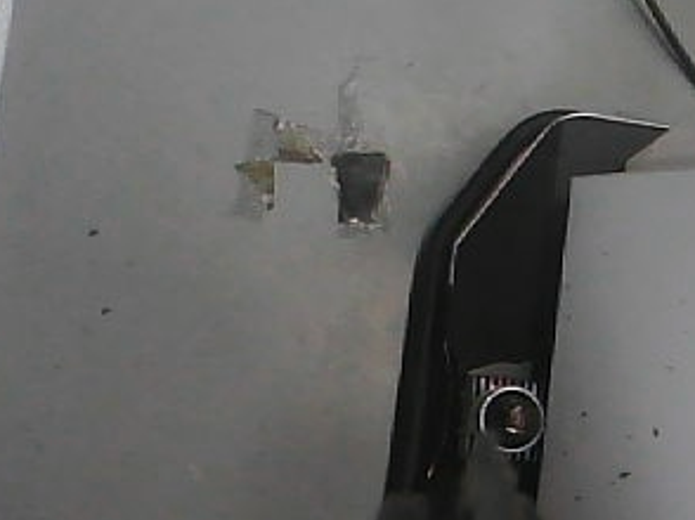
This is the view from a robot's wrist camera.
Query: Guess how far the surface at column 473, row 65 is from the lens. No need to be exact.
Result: 106 cm
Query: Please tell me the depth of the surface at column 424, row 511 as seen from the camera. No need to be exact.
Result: 12 cm
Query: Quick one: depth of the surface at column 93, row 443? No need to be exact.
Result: 99 cm
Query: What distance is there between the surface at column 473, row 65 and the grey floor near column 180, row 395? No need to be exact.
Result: 40 cm
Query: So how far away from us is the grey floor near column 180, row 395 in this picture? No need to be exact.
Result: 100 cm
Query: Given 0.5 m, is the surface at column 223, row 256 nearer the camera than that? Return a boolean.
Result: False
